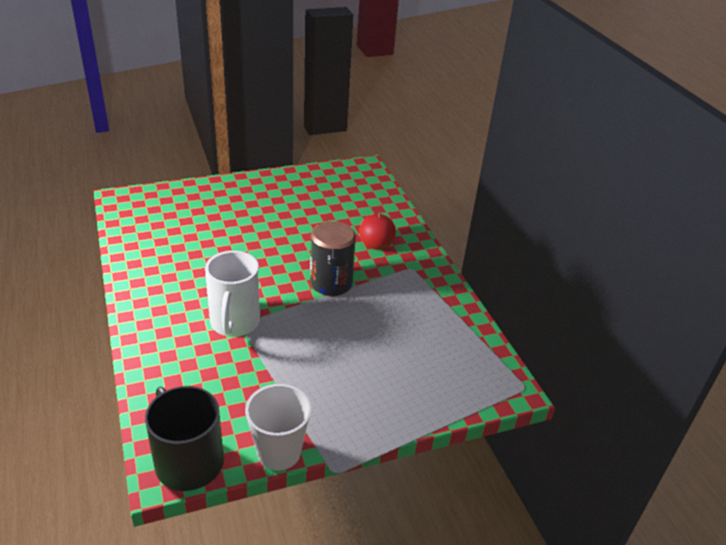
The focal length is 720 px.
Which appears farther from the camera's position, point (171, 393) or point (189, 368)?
point (189, 368)

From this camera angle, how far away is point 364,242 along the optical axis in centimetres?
131.1

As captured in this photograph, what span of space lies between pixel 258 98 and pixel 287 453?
2.034 meters

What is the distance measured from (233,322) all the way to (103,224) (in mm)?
399

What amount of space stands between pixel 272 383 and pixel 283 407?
10.7cm

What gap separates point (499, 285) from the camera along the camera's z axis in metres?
1.757

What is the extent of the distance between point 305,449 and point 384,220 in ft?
1.563

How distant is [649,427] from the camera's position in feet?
4.281

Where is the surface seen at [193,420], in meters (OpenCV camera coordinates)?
(-0.227, 0.199, 0.964)

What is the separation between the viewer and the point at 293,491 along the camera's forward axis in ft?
5.965

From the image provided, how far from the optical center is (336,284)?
1.200 meters

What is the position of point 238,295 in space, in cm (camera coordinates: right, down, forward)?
(-18.8, 3.5, 108.2)

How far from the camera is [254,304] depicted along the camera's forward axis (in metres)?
1.119

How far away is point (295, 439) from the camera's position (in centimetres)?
90.7

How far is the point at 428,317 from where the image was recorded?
3.925ft

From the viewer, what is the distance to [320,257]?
3.835ft

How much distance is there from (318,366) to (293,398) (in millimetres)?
148

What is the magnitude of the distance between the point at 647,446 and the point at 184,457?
2.844 ft

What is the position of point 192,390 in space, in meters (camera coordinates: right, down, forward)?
(-0.220, 0.153, 0.926)
